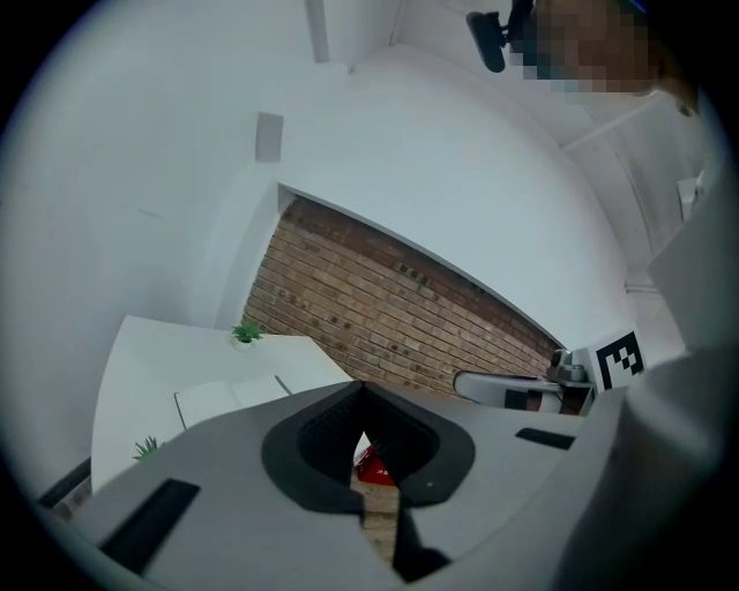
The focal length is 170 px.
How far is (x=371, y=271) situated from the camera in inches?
36.06

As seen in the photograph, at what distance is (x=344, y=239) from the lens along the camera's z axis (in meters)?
0.897

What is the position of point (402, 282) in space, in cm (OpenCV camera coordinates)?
(18.9, -6.5, 93.0)

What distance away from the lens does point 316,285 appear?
901mm

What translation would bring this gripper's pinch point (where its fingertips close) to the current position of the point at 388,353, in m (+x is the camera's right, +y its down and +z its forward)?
(0.110, 0.284, 0.838)

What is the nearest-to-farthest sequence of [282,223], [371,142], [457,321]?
[371,142] < [282,223] < [457,321]

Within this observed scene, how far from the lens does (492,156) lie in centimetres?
71.4

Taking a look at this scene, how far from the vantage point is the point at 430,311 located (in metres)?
0.950

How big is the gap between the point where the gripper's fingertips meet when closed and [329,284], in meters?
0.829

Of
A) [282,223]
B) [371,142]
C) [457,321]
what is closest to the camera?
[371,142]

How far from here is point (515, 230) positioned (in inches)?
30.11

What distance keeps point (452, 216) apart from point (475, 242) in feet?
0.582

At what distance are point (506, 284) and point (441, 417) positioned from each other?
104.9 centimetres

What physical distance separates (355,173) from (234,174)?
555 millimetres

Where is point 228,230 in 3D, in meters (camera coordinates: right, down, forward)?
(-0.642, -0.295, 0.648)

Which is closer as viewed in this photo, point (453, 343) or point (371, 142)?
point (371, 142)

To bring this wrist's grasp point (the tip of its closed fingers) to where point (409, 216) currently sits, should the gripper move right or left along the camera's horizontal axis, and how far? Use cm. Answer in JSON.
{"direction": "right", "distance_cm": 18.5}

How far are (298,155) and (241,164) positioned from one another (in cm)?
27.1

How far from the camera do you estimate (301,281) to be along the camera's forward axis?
894 mm

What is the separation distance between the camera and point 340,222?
889 mm

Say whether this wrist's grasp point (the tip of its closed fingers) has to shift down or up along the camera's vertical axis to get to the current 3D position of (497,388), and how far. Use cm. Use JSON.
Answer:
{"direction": "down", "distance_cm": 2.7}

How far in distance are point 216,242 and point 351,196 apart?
66.7cm

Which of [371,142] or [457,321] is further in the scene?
[457,321]

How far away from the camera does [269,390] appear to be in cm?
42.3

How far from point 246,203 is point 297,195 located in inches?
11.76

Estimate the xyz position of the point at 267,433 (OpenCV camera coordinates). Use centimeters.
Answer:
(-3.3, 4.6, 4.3)

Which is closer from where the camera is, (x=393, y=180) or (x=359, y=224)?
(x=393, y=180)
